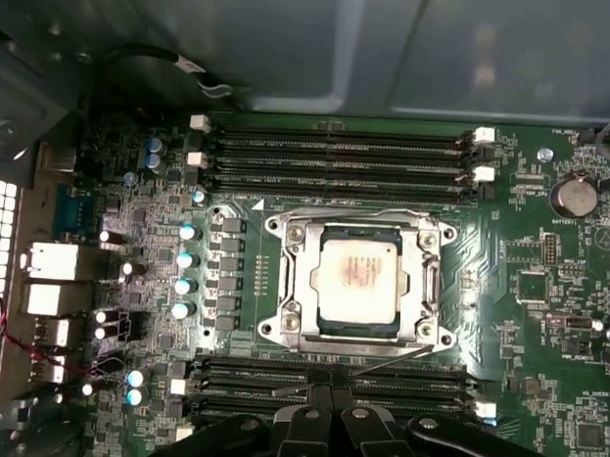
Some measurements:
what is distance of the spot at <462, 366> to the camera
19.8 cm
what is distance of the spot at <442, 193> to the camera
20.6 cm
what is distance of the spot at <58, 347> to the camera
19.3 cm
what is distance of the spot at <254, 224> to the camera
21.1 cm
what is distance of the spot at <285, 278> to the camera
20.3 cm
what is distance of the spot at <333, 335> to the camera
20.1 cm
